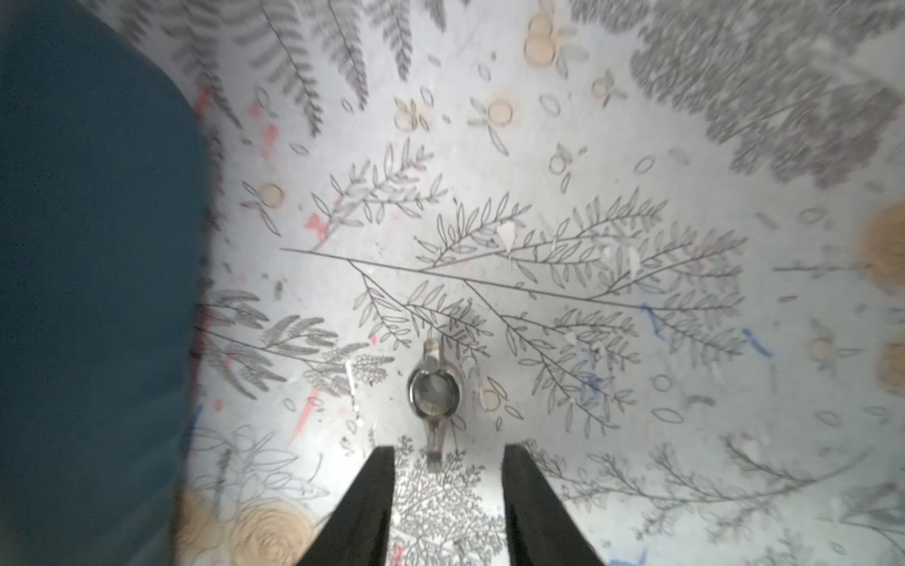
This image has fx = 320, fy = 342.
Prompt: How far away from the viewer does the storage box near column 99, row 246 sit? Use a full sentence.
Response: The storage box near column 99, row 246 lies at roughly 0.072 m from the camera.

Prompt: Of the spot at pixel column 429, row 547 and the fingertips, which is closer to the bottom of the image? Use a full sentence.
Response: The spot at pixel column 429, row 547 is closer to the bottom edge than the fingertips.

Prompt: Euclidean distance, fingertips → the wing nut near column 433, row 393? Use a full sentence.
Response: The gap from the gripper tips to the wing nut near column 433, row 393 is around 0.023 m.

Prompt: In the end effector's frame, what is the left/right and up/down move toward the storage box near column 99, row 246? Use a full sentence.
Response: The sideways and vertical offset from the gripper's axis to the storage box near column 99, row 246 is 0.080 m to the left and 0.062 m up.

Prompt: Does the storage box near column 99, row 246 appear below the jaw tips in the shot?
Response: No.

